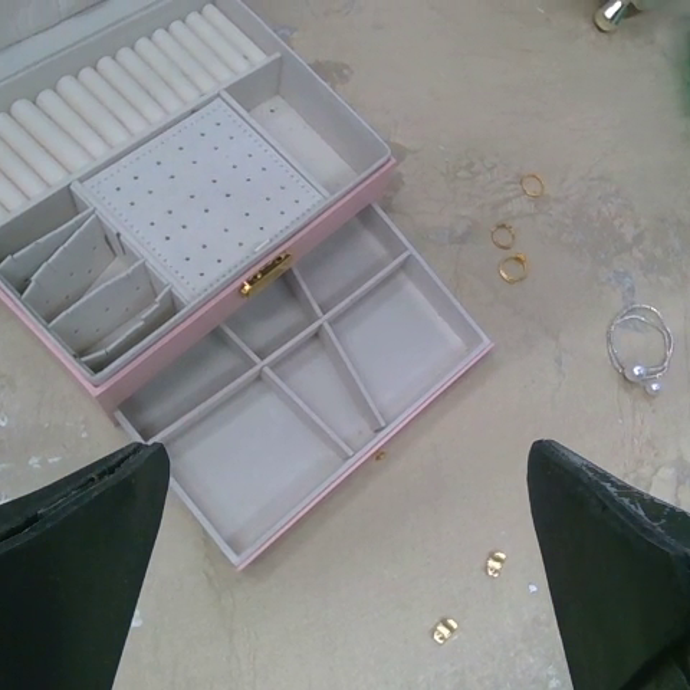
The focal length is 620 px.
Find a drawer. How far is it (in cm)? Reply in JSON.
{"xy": [281, 401], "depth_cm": 39.6}
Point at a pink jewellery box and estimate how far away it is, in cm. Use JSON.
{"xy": [120, 147], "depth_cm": 34.8}
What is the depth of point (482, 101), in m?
0.532
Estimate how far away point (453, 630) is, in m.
0.389
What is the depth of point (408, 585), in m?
0.390
